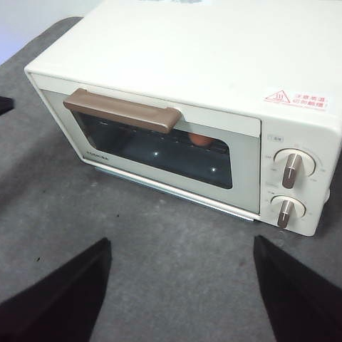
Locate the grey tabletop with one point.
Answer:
[34,214]

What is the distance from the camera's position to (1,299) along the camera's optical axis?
0.432m

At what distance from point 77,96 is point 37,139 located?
1.039 ft

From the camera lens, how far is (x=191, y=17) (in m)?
0.392

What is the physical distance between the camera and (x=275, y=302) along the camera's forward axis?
0.098 m

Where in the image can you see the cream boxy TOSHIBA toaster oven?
(183,79)

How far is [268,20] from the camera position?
35.6cm

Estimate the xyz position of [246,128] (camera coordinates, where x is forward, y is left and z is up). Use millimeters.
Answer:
(288, -68, 38)

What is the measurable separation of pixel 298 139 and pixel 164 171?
0.675 feet

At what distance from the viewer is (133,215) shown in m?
0.476

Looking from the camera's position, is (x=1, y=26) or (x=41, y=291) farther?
(x=1, y=26)

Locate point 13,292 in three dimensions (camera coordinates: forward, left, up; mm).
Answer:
(436, 209, -161)

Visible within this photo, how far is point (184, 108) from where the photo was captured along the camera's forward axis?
1.007ft

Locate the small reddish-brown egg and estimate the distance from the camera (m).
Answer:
(199, 139), 0.358 m

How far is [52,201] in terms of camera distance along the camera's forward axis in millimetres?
524

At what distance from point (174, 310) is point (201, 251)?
8.0 cm

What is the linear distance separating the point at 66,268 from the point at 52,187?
47.8 centimetres

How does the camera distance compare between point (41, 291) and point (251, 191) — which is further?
point (251, 191)

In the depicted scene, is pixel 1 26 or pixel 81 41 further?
pixel 1 26

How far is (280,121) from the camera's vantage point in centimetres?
26.2
